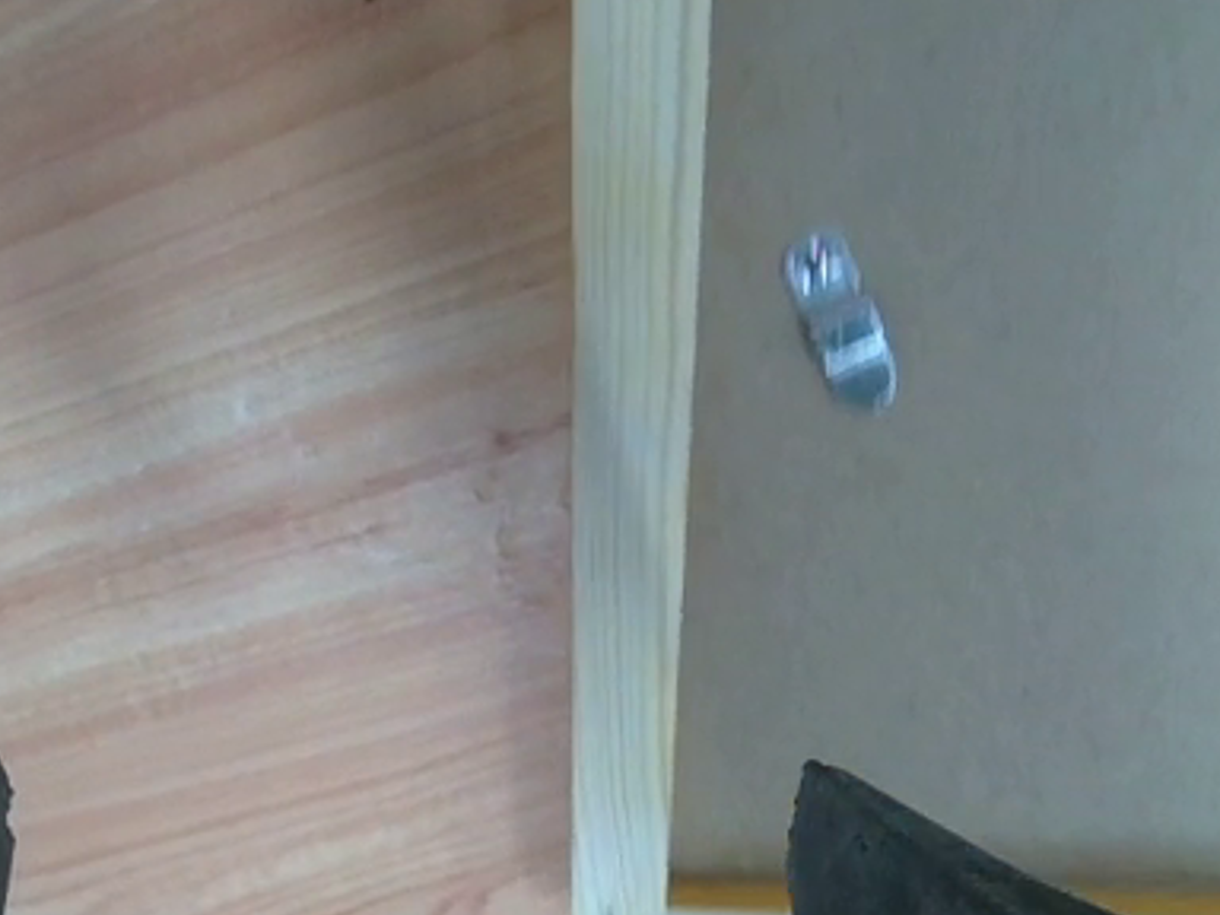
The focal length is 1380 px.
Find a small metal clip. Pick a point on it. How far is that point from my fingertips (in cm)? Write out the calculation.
Where the fingertips would meet: pixel (393, 787), depth ≈ 14.9 cm
Small metal clip: pixel (843, 328), depth ≈ 17.2 cm
Ahead = object depth - fingertip depth = 17.2 - 14.9 = 2.3 cm
Right of the fingertips ≈ 5.6 cm
Down from the fingertips ≈ -5.5 cm
Distance = sqrt(ahead^2 + right^2 + down^2) = sqrt(2.3^2 + 5.6^2 + (-5.5)^2) = 8.2 cm
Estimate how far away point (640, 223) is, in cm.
16.9
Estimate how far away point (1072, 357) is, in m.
0.170
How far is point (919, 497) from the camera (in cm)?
18.2
